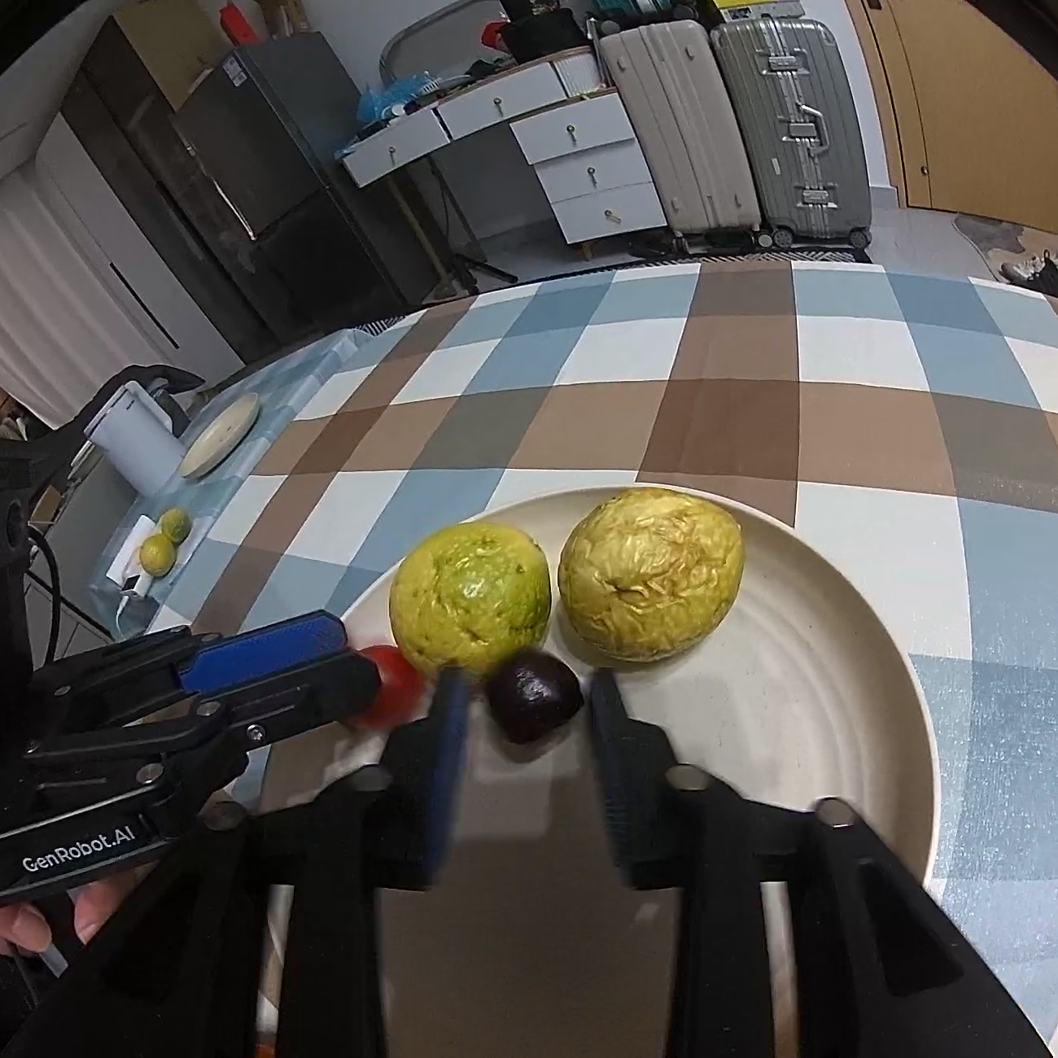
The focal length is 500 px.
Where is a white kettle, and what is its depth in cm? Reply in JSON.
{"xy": [132, 431], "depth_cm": 78.2}
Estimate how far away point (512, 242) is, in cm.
188.9
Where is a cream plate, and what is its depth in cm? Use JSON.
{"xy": [828, 732], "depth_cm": 11.3}
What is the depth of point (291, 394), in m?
0.75
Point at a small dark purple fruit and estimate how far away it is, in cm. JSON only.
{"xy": [534, 696], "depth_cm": 12.7}
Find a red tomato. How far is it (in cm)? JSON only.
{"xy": [392, 688], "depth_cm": 15.4}
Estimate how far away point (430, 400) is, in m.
0.32
